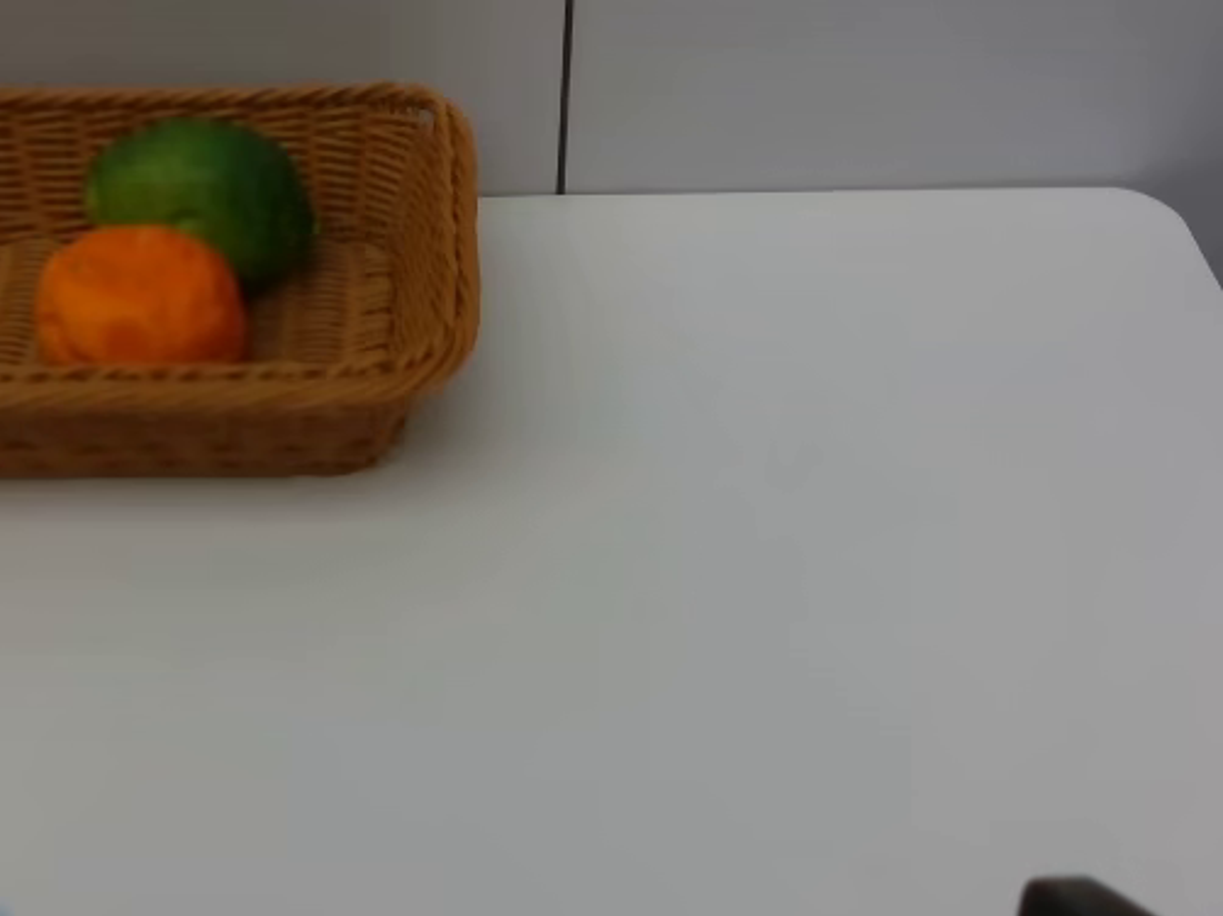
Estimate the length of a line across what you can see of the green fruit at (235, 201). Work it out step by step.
Actual size ≈ 8.9 cm
Edge pixels: (107, 148), (314, 235)
Apparent size = √((314 − 107)² + (235 − 148)²) = 225 px
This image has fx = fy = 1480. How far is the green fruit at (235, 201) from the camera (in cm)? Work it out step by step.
Depth = focal length × actual size / apparent size = 1480 × 8.9 / 225 = 58.5 cm
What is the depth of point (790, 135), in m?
0.673
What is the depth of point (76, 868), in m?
0.444
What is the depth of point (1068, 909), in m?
0.112
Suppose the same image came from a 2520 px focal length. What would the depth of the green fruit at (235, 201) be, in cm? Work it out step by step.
Depth = focal length × actual size / apparent size = 2520 × 8.9 / 225 = 99.7 cm
